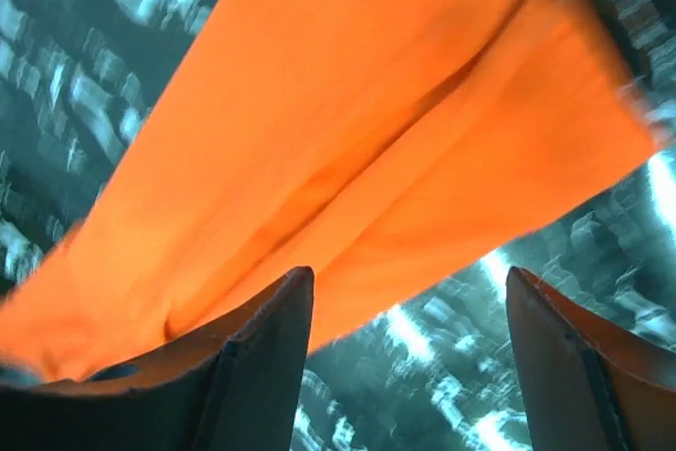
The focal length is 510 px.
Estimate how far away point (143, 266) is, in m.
0.39
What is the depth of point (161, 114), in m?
0.33
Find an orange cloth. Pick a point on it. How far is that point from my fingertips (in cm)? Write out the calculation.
Where the fingertips would meet: pixel (407, 278), depth ≈ 14.9 cm
Orange cloth: pixel (390, 104), depth ≈ 26.6 cm
Ahead = object depth − fingertip depth = 26.6 − 14.9 = 11.7 cm
Right of the fingertips ≈ -1.1 cm
Down from the fingertips ≈ -7.6 cm
Total distance = √(ahead² + right² + down²) = √(11.7² + (-1.1)² + (-7.6)²) = 14.0 cm
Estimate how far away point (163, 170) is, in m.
0.34
